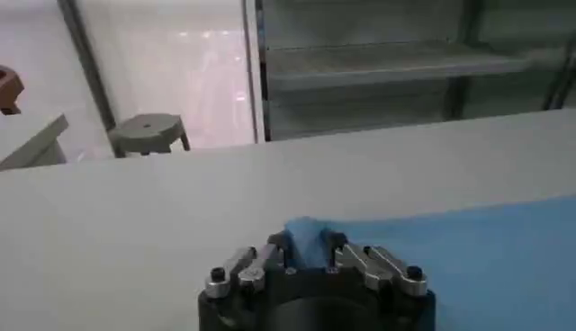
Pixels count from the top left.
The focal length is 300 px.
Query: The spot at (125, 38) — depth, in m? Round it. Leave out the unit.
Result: 1.26
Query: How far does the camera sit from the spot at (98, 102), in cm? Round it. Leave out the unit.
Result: 137
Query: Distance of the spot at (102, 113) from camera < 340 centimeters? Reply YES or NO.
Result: YES
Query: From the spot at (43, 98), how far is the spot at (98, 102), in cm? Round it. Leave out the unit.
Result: 24
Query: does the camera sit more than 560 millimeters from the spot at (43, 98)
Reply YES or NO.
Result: YES
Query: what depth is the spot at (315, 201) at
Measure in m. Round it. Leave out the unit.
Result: 0.26
